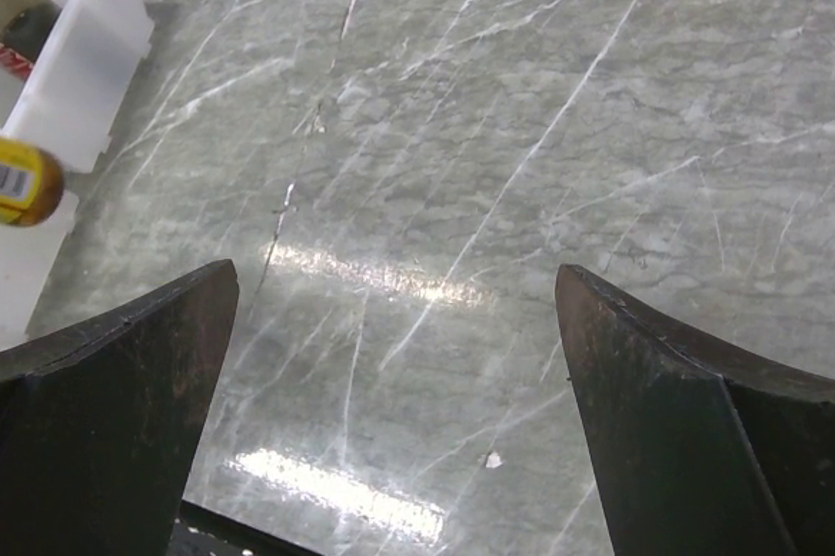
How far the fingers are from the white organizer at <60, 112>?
About 37.6 cm straight-line.

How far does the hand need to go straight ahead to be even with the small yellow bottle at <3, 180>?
10.5 cm or so.

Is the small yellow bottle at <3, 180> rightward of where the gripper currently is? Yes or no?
no

